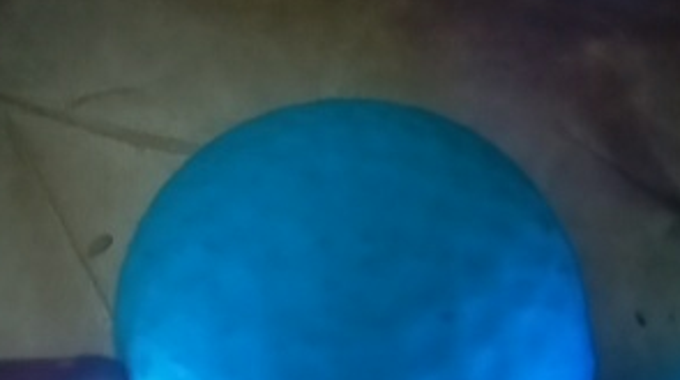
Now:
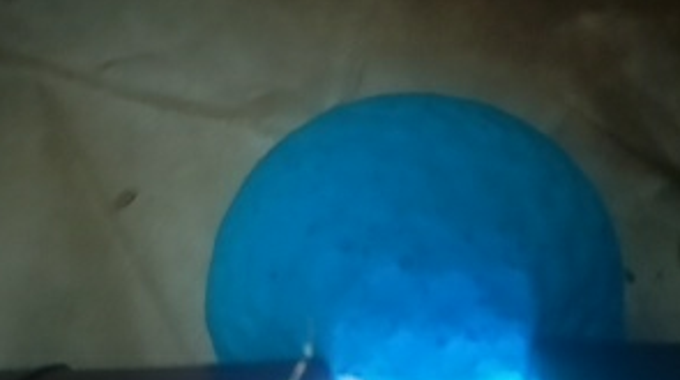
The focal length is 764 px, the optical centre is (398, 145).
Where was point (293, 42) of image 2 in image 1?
[281, 74]
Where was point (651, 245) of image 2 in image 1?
[664, 285]
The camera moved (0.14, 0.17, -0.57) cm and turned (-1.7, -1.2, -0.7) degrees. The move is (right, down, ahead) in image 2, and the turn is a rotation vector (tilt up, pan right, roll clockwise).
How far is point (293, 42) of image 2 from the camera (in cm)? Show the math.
Match in image 1: (281, 74)
Lens distortion: small
With the camera's turn undone = (281, 74) rotated by (1.7, 1.2, 0.7) degrees = (298, 50)
Disparity in y = 50 - 42 = 8 px, too small to triangulate
Depth by eye ≈ 9.3 cm
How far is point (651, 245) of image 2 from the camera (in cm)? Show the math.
Match in image 1: (664, 285)
Lens distortion: small
With the camera's turn undone = (664, 285) rotated by (1.7, 1.2, 0.7) degrees = (679, 266)
Disparity in x = 679 - 651 = 28 px
Pixels from centre = 679 - 398 = 281 px
Depth = (focal length * move right - pixels from centre * move ahead) / disparity = (764 * 0.14 - 281 * (-0.57)) / 28 = (106.96 - (-160.17)) / 28 = 267.13 / 28 = 9.5 cm
